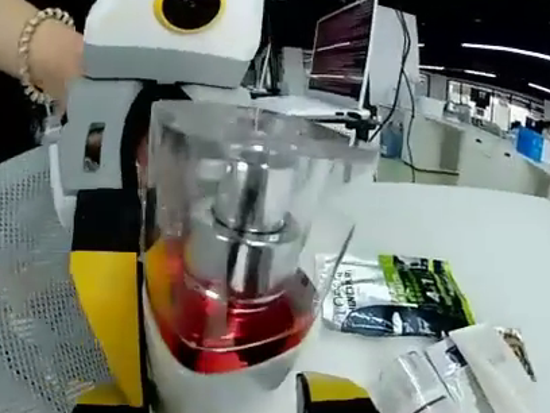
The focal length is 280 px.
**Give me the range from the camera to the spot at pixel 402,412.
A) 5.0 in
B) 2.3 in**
A) 5.0 in

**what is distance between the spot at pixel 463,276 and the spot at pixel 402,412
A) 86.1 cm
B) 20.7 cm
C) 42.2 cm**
B) 20.7 cm

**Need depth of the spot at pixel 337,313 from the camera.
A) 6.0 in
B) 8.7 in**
B) 8.7 in

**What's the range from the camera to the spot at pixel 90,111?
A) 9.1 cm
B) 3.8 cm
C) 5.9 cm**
A) 9.1 cm

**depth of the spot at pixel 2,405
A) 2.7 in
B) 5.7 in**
A) 2.7 in

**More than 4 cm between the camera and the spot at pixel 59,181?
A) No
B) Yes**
B) Yes

